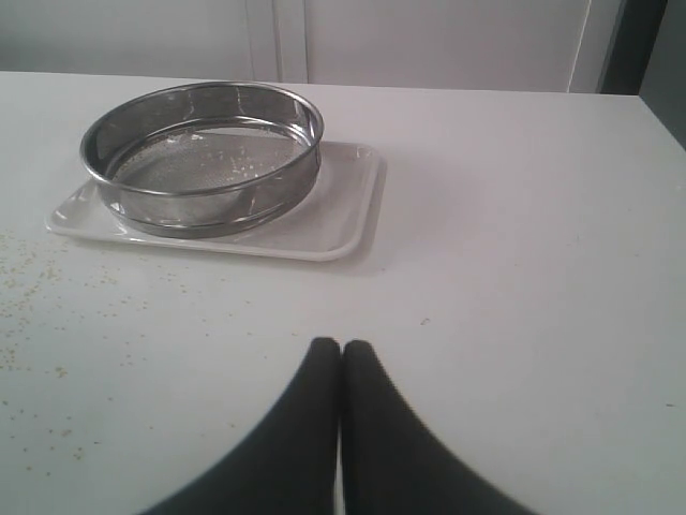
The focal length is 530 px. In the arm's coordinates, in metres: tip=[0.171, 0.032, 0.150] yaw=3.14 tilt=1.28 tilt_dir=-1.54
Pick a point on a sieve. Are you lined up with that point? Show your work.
Sieve: pixel (205, 205)
Where the gripper would land if it went straight down: below the image
Offset right in the image ≈ -0.114 m
Offset up in the image ≈ 0.270 m
Image right, in the arm's axes = (cos(yaw), sin(yaw)) = (cos(3.14), sin(3.14)) = (-1.000, 0.002)
Image up, in the arm's axes = (-sin(yaw), cos(yaw)) = (-0.002, -1.000)
Move = offset right × image right + offset up × image up = -0.114 × (-1.000, 0.002) + 0.270 × (-0.002, -1.000) = (0.113, -0.270) m
Target = tip + move = (0.171, 0.032) + (0.113, -0.270) = (0.284, -0.238) m
Distance to move = √(0.113² + (-0.270)²) = 0.293 m
Lined up (within 0.02 m)? 0.293 ≥ 0.02, so no
